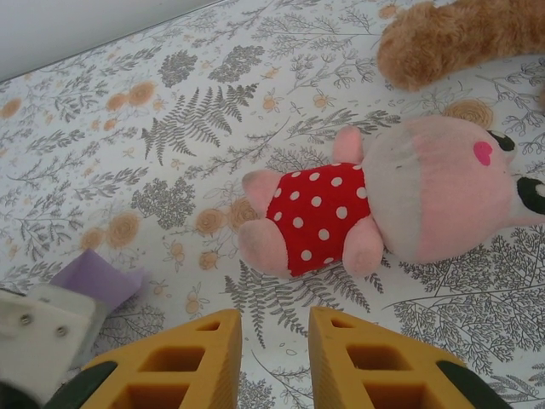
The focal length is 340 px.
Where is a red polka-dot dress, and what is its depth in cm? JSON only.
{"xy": [318, 204], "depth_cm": 23.5}
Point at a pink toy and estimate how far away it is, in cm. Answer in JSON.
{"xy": [424, 191], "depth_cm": 19.9}
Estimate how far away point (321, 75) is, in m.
0.36
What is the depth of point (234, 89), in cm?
39.7
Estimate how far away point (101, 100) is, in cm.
47.2
